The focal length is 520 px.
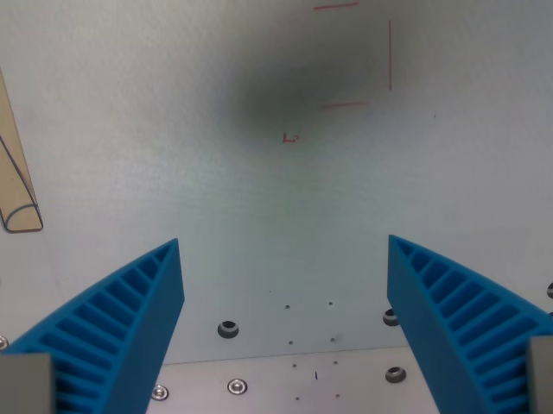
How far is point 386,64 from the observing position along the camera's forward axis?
1.180 feet

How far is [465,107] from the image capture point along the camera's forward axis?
37.3 cm

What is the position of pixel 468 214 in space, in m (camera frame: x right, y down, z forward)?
(0.146, 0.001, 0.406)

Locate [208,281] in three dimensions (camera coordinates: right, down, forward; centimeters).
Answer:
(-5.8, 5.6, 42.5)

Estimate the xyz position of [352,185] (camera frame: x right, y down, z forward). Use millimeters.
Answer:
(56, -20, 394)

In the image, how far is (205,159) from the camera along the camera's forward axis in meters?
0.384

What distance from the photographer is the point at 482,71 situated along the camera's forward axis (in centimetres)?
36.3

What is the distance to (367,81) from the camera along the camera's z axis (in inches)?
14.33

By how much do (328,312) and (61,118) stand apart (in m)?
0.255

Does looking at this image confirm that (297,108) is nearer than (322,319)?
Yes

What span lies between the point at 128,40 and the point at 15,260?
0.199 m

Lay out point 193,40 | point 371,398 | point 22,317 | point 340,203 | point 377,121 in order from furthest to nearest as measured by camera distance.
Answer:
point 371,398 → point 22,317 → point 340,203 → point 377,121 → point 193,40

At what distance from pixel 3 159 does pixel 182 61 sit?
153 mm

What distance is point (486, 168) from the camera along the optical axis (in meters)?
0.391

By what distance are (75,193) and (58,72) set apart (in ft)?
0.292

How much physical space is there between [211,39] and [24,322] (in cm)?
28.1

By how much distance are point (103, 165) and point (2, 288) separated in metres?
0.142

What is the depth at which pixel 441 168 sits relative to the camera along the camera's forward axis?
390 mm

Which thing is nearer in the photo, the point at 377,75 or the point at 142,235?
the point at 377,75

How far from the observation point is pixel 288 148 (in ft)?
1.253

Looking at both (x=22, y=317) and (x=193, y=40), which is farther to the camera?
(x=22, y=317)

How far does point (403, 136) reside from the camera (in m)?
0.380

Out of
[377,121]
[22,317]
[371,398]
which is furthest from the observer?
[371,398]
